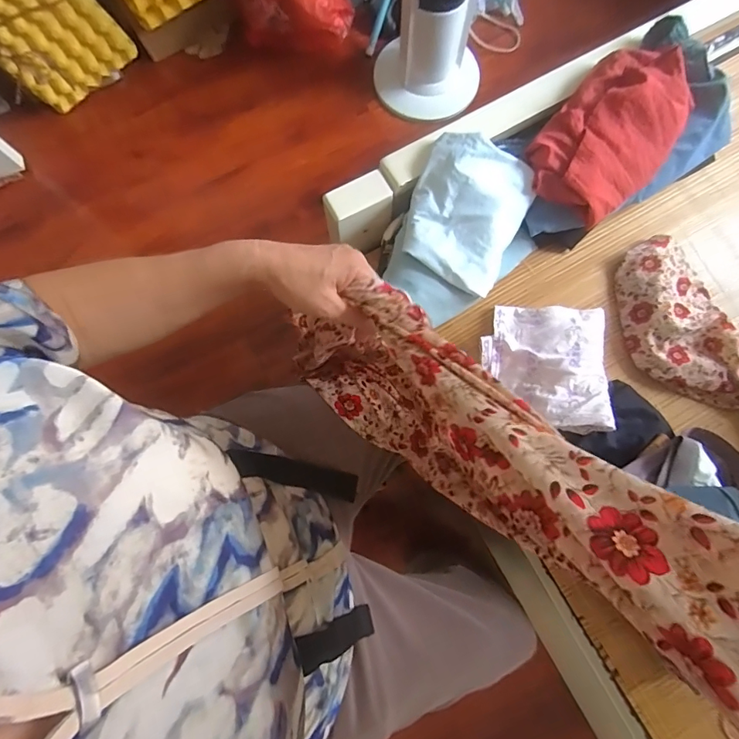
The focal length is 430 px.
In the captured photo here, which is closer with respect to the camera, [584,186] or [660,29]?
[584,186]

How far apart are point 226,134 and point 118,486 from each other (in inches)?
48.49

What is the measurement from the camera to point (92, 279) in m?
0.361

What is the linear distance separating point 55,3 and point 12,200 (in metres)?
0.498

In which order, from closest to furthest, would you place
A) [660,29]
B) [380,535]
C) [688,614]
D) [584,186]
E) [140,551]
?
[688,614], [140,551], [584,186], [660,29], [380,535]

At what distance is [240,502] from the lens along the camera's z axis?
1.021 ft

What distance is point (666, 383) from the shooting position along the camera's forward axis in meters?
0.642

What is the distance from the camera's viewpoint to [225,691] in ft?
0.800

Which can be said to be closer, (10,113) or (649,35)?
(649,35)

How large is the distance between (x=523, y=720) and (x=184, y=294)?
3.744 ft

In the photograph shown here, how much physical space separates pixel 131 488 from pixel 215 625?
94mm

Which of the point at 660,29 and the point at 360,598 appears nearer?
the point at 360,598

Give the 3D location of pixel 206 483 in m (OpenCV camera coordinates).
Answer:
(-0.112, 0.078, 0.295)

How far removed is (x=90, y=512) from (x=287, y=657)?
15.6 centimetres

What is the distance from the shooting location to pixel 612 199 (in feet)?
2.024

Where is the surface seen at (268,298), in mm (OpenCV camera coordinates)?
(-250, -175, 1065)

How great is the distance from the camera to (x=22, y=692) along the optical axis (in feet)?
0.566

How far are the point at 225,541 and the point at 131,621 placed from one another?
0.216 ft

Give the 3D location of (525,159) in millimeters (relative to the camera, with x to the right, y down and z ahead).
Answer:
(229, -309, 633)

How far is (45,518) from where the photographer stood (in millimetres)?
211

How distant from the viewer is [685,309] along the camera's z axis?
0.635 metres

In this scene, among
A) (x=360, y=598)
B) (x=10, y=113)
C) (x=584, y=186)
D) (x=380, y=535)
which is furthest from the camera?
(x=10, y=113)

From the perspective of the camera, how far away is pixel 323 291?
367mm
